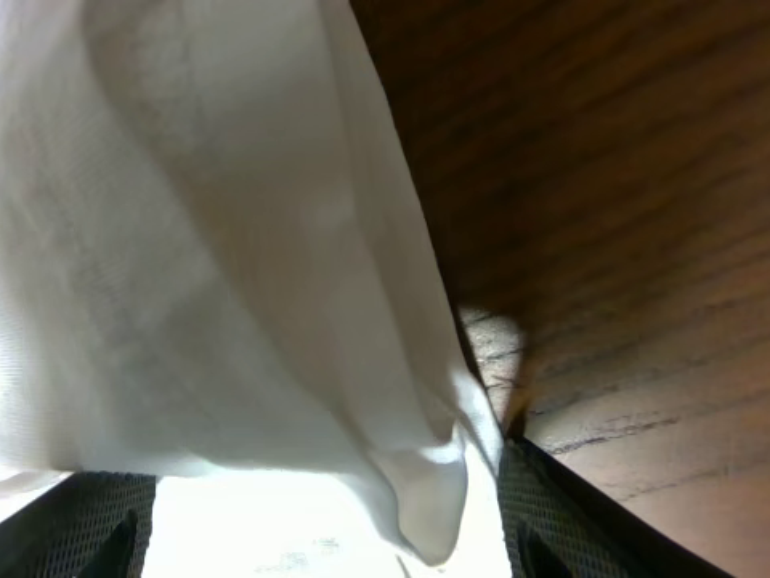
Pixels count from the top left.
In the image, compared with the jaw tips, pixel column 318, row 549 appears lower.
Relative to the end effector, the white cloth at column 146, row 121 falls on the left.
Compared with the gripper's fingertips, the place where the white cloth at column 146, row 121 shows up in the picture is higher.
